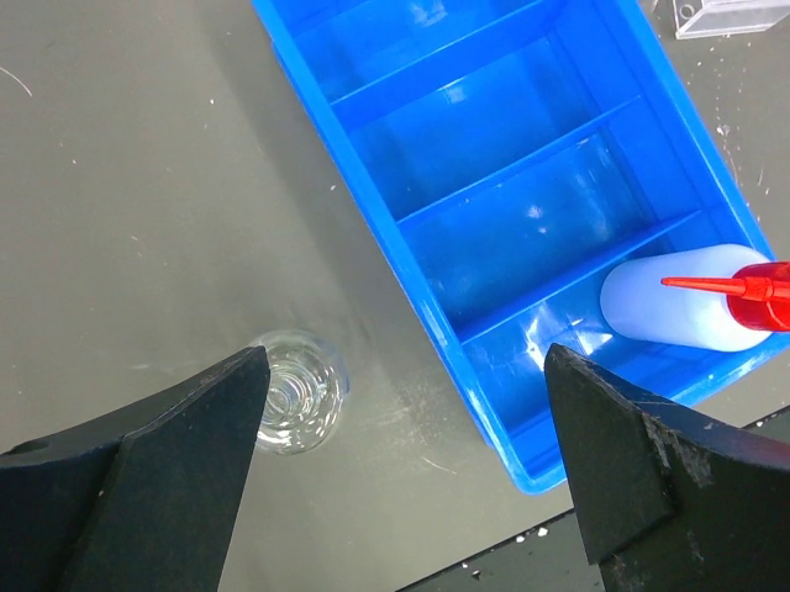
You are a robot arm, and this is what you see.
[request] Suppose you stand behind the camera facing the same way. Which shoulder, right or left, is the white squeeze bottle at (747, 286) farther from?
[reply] Left.
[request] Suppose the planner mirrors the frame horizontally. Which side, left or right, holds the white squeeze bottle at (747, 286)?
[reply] Left.
